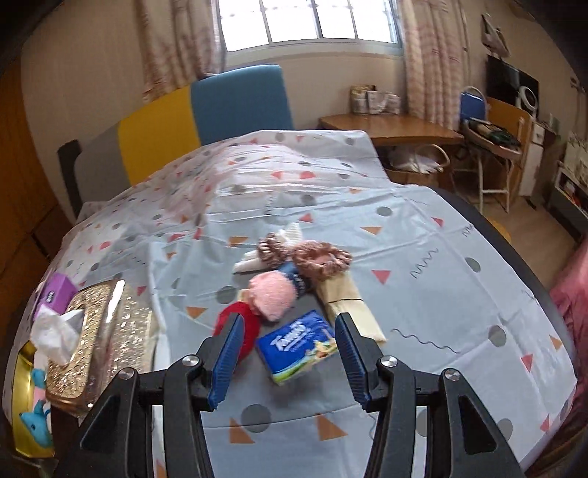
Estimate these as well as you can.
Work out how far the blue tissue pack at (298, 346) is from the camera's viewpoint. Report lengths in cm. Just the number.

20

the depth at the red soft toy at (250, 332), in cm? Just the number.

23

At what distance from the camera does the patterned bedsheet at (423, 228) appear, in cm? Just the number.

33

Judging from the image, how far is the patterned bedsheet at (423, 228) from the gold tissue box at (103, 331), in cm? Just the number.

46

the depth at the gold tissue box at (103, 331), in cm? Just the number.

16

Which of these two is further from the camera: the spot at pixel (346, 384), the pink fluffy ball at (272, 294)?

pink fluffy ball at (272, 294)

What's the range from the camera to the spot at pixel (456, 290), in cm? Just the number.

23

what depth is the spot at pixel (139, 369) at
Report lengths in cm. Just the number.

19

